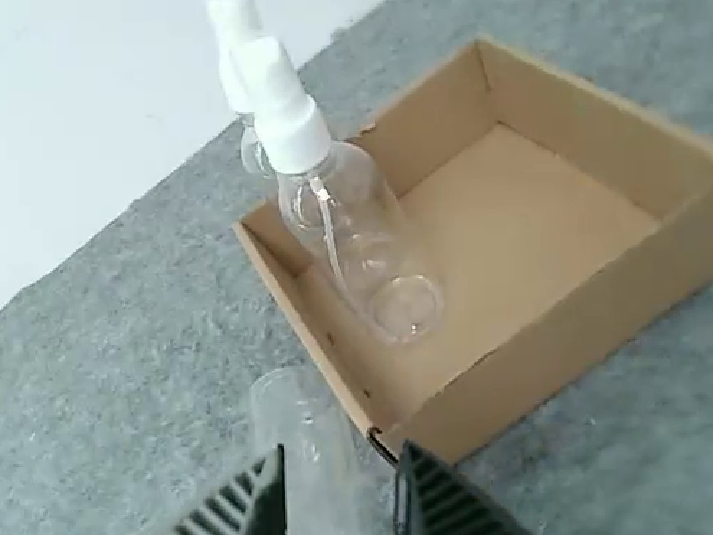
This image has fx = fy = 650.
What sign is the cardboard box at (569, 211)'s horizontal offset from centre if rightward counts as positive, positive or negative?
positive

If you push the cardboard box at (569, 211) toward the centre of the photo, on which side of it are you, right or left?
right

